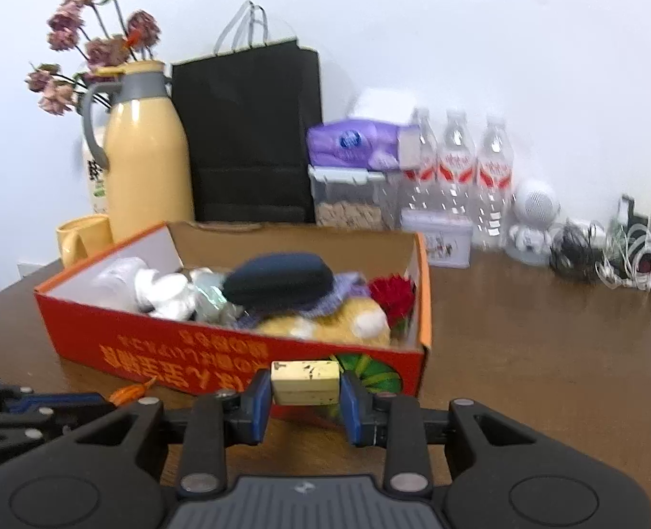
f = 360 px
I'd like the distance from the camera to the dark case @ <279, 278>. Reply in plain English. The dark case @ <279, 278> lies at roughly 21.8 centimeters from the camera.
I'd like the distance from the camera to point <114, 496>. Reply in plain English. Point <114, 496> lies at roughly 4.2 centimeters from the camera.
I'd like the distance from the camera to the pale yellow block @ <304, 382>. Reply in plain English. The pale yellow block @ <304, 382> lies at roughly 13.5 centimeters from the camera.
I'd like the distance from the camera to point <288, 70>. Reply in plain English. Point <288, 70> lies at roughly 46.7 centimeters from the camera.
